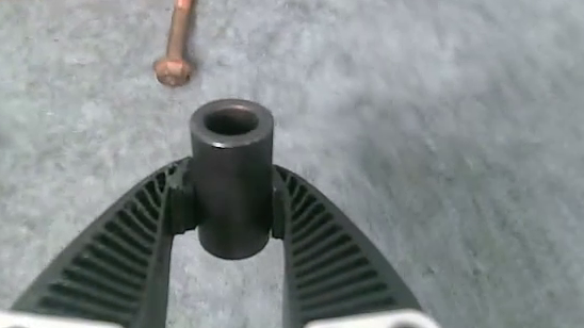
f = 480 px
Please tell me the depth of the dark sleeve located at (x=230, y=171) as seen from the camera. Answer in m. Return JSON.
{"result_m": 0.113}

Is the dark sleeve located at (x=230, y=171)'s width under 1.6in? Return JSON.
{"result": true}

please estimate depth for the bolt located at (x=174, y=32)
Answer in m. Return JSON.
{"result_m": 0.262}

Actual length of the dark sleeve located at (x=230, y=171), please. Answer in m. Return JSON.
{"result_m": 0.042}

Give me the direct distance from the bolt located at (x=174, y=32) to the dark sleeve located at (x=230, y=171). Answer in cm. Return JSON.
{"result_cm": 16.4}

